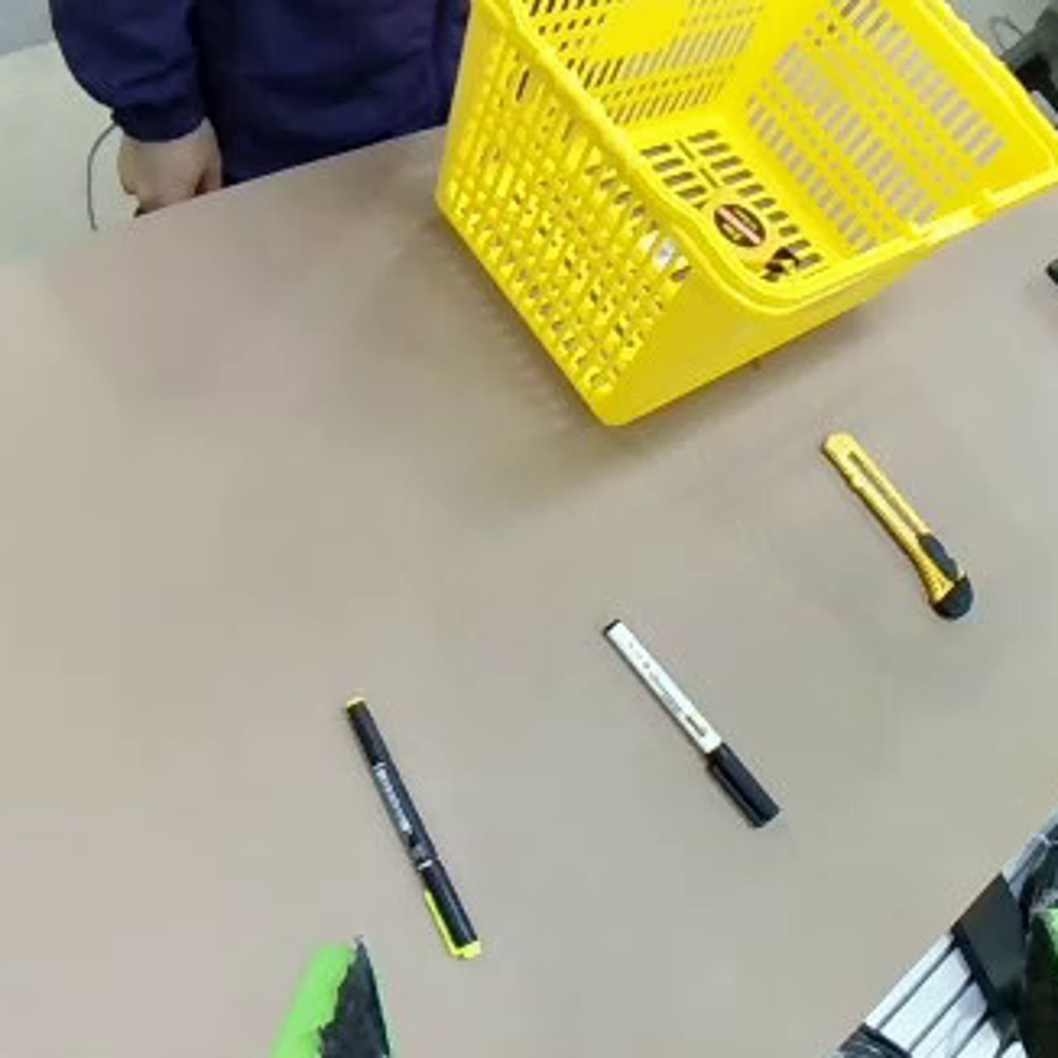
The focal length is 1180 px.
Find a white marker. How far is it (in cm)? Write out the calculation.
Position in the image: (689, 722)
Edge pixels: (610, 623), (770, 823)
Size in pixels = sqrt((770 - 610)^2 + (823 - 623)^2) = 256 px
Physical size ≈ 13.8 cm
Depth = focal length * physical size / size in pixels = 1180 * 13.8 / 256 = 63.6 cm
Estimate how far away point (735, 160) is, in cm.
83.5
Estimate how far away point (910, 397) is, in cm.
81.9
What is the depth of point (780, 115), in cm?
82.1
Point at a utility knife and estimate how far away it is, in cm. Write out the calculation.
Position in the image: (894, 524)
Edge pixels: (835, 435), (965, 614)
Size in pixels = sqrt((965 - 835)^2 + (614 - 435)^2) = 221 px
Physical size ≈ 14.4 cm
Depth = focal length * physical size / size in pixels = 1180 * 14.4 / 221 = 76.9 cm
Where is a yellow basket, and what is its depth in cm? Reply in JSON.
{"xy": [572, 219], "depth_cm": 58.5}
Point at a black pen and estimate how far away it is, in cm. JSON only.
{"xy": [410, 825], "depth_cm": 53.9}
